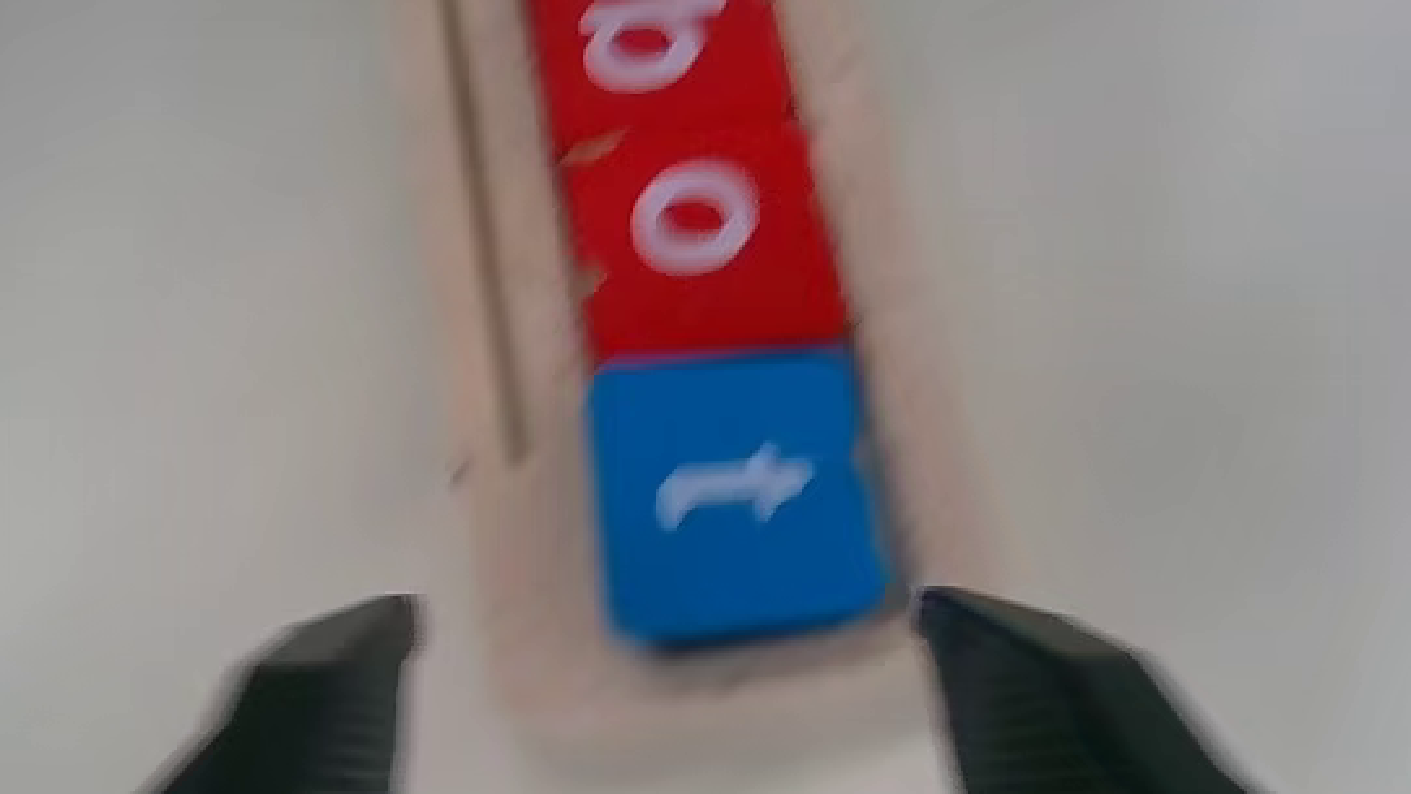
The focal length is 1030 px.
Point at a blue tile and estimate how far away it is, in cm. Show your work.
Location: (730, 490)
Edge pixels: (726, 360), (751, 634)
Apparent size = √((751 - 726)² + (634 - 360)²) = 275 px
True size ≈ 3.1 cm
Distance = focal length · true size / apparent size = 1030 · 3.1 / 275 = 11.6 cm
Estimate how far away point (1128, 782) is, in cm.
6.6
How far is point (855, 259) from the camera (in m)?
0.14
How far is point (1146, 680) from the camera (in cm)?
7.5
